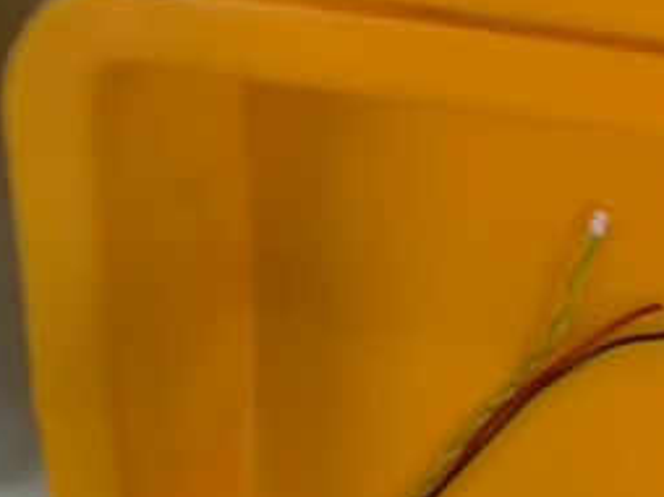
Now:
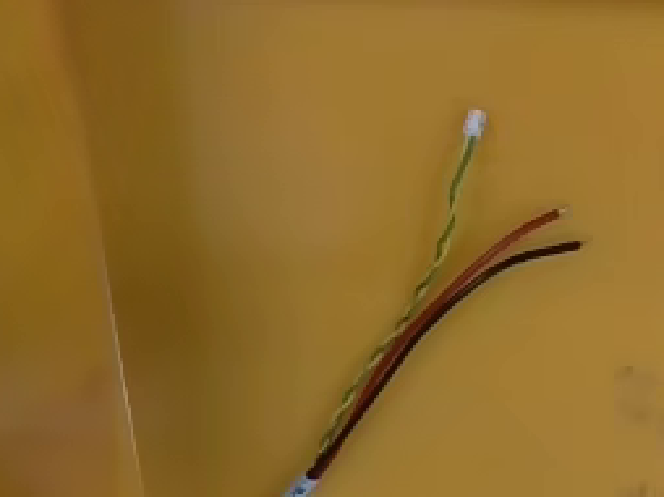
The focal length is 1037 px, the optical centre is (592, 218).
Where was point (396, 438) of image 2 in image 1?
[491, 488]
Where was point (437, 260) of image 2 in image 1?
[551, 338]
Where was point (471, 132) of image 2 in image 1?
[595, 230]
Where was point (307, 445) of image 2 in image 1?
[410, 488]
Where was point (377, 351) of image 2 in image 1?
[485, 411]
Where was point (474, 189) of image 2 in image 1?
[590, 279]
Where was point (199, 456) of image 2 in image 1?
[312, 489]
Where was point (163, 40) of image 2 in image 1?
[334, 130]
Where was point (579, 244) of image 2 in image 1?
out of view
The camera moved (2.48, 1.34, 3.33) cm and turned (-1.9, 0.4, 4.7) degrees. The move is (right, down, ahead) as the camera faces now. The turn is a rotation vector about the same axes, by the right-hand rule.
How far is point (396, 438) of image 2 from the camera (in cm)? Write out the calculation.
Same point in image 1: (491, 488)
Lens distortion: small
With the camera's turn undone = (491, 488) rotated by (1.9, -0.4, -4.7) degrees = (505, 459)
Shift in x = 505 - 396 = 109 px
Pixels from centre = 505 - 592 = -87 px
Depth = (focal length * move right - pixels from centre * move ahead) / shift = (1037 * 2.48 - (-87) * 3.33) / 109 = (2571.76 - (-289.71)) / 109 = 2861.47 / 109 = 26.3 cm
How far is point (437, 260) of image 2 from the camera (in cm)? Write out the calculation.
Same point in image 1: (551, 338)
Lens distortion: small
With the camera's turn undone = (551, 338) rotated by (1.9, -0.4, -4.7) degrees = (552, 307)
Shift in x = 552 - 437 = 115 px
Pixels from centre = 552 - 592 = -40 px
Depth = (focal length * move right - pixels from centre * move ahead) / shift = (1037 * 2.48 - (-40) * 3.33) / 115 = (2571.76 - (-133.2)) / 115 = 2704.96 / 115 = 23.5 cm
